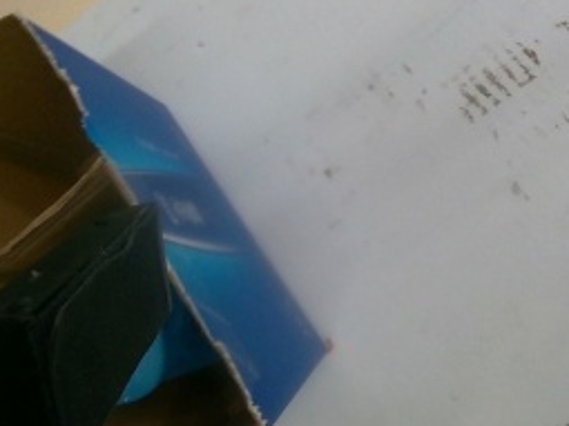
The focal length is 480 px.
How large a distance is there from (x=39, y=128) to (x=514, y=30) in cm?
35.8

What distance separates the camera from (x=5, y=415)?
6.7 centimetres

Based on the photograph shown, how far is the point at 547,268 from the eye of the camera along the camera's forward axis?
343 mm

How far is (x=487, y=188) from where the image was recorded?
0.355 metres

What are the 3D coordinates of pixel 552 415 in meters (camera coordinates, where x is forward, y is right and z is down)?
(0.338, 0.197, 0.150)

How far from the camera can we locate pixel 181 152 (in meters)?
0.367

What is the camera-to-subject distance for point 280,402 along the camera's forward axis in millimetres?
247

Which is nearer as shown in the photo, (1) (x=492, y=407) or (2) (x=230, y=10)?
(1) (x=492, y=407)

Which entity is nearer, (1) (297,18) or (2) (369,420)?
(2) (369,420)

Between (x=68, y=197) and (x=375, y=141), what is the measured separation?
0.223 m

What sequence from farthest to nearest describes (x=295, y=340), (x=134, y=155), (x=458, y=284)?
(x=458, y=284) > (x=295, y=340) > (x=134, y=155)

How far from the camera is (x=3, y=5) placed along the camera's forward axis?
0.482m

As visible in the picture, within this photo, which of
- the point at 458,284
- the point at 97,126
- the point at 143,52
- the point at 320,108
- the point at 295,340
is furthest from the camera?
the point at 143,52

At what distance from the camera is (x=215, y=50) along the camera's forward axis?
0.410m

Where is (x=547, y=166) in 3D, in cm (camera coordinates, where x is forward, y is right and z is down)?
(34.6, 19.9, -3.5)

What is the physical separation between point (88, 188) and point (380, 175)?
212 millimetres

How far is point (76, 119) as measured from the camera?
1.221 ft

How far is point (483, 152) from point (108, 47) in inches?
12.92

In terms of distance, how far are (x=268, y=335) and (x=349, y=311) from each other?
0.102 meters

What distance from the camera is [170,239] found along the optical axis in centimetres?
25.5

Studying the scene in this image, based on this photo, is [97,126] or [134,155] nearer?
[97,126]

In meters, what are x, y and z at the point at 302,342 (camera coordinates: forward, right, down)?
(0.337, 0.013, 0.090)

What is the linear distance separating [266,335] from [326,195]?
0.442 ft
